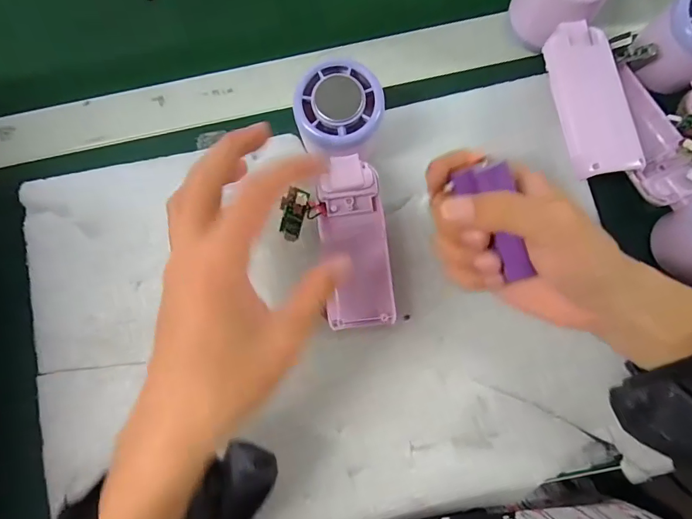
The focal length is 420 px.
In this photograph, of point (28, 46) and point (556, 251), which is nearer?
point (556, 251)

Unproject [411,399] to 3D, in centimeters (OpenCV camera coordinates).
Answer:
(4.4, 9.5, 28.4)

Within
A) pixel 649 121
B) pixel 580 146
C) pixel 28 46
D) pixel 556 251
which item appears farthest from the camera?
pixel 28 46

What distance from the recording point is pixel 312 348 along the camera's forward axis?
0.28 m

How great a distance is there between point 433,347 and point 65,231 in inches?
10.89

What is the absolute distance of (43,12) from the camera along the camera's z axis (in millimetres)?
480

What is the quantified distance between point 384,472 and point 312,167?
0.20m

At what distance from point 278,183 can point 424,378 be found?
0.557 feet

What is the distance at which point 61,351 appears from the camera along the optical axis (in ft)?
0.98

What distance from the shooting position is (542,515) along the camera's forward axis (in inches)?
9.15

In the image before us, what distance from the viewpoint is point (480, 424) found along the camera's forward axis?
275mm

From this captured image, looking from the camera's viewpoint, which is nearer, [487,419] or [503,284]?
[503,284]

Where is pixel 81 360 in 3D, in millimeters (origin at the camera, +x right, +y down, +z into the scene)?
(-188, 72, 299)

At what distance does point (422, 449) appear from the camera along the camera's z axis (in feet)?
0.91

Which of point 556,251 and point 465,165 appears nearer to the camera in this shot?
point 556,251

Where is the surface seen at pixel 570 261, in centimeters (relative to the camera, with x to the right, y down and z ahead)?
(11.3, 0.1, 21.1)

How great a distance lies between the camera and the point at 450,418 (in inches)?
10.96

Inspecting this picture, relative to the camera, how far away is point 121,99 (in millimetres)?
331

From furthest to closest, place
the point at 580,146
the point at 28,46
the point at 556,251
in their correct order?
the point at 28,46 > the point at 580,146 > the point at 556,251

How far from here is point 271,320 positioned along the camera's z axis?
18.9cm

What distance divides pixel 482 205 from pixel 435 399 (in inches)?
5.50

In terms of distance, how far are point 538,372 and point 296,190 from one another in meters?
0.20

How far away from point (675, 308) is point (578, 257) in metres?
0.07
